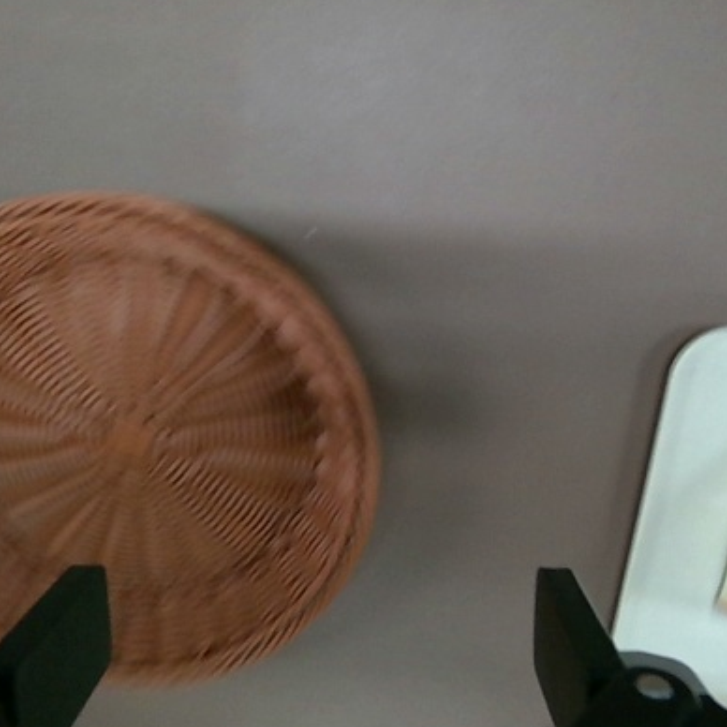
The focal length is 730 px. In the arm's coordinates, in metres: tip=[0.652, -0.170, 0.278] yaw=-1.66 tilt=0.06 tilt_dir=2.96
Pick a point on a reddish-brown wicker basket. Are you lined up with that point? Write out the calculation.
Reddish-brown wicker basket: at (96, 381)
Spot straight below the gripper: (360, 328)
Error right in the picture ≈ -0.157 m
Error up in the picture ≈ -0.029 m
Picture right, in the arm's axes = (cos(yaw), sin(yaw)) = (cos(-1.66), sin(-1.66)) = (-0.089, -0.996)
Picture up, in the arm's axes = (-sin(yaw), cos(yaw)) = (0.996, -0.089)
Move = error right × picture right + error up × picture up = -0.157 × (-0.089, -0.996) + (-0.029) × (0.996, -0.089) = (-0.015, 0.159) m
New position = tip + move = (0.652, -0.170) + (-0.015, 0.159) = (0.637, -0.011) m
Distance to move = √((-0.015)² + 0.159²) = 0.160 m
Lined up (within 0.02 m)? 0.160 ≥ 0.02, so no
